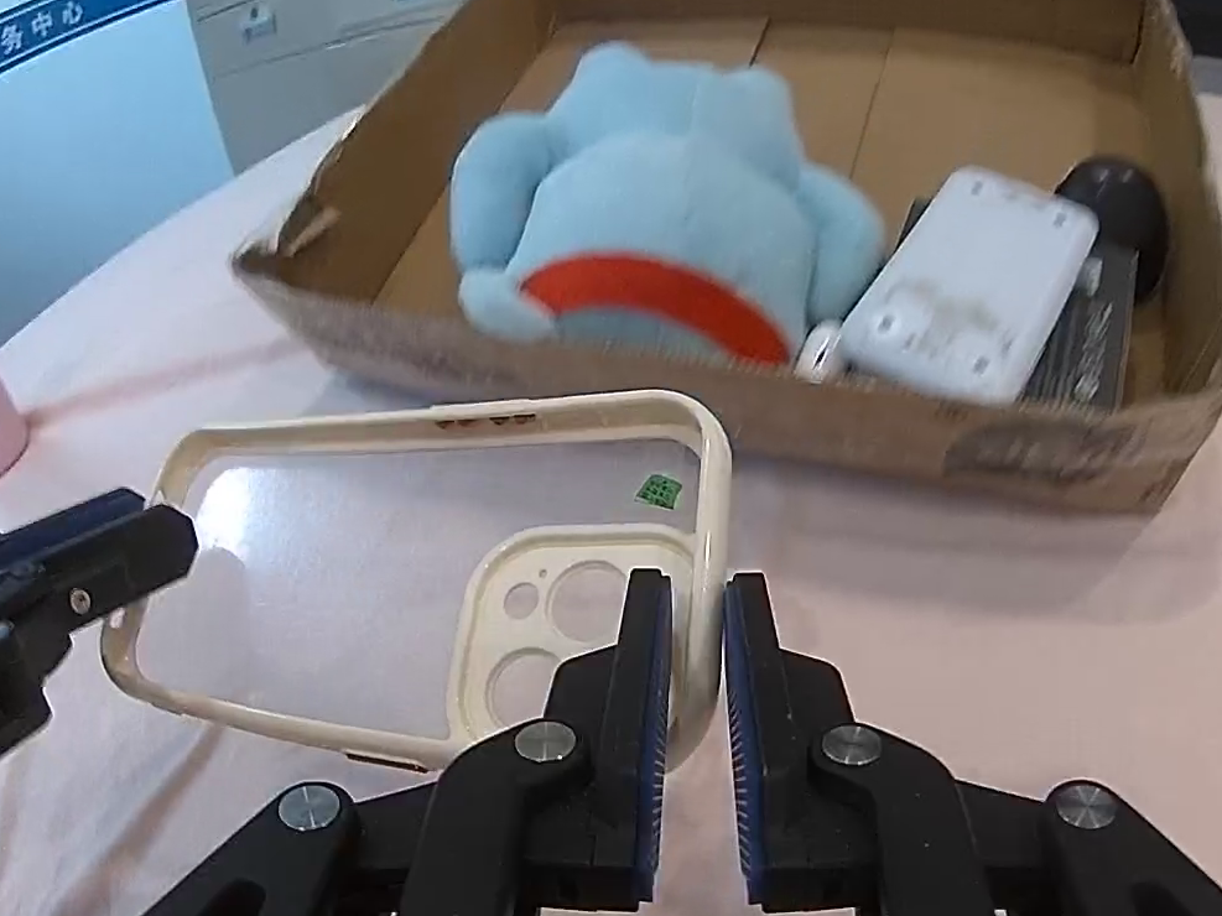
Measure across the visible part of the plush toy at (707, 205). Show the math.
Physical size: about 19.3 cm
Opposite edges: (452, 181), (880, 222)
Size in pixels = sqrt((880 - 452)^2 + (222 - 181)^2) = 430 px
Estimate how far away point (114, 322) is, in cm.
57.3
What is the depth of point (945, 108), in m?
0.42
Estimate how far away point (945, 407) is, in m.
0.24
